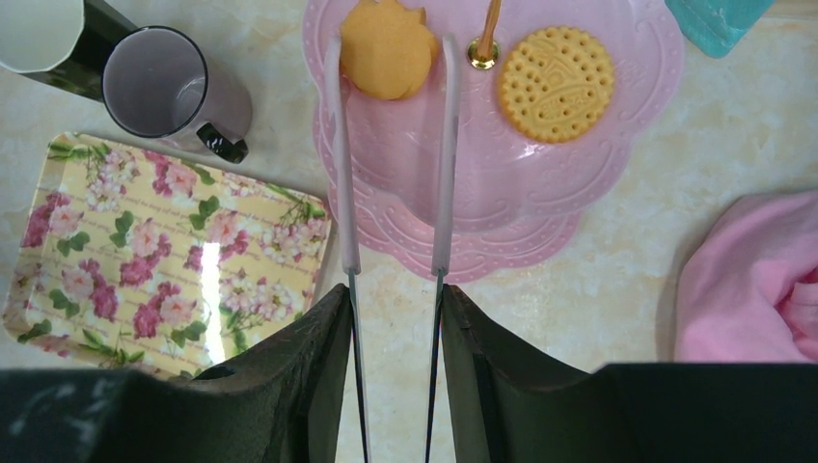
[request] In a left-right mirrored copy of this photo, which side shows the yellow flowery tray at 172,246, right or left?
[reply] Right
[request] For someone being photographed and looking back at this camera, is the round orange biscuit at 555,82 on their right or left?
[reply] Left
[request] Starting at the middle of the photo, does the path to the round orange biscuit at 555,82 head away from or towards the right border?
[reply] Towards
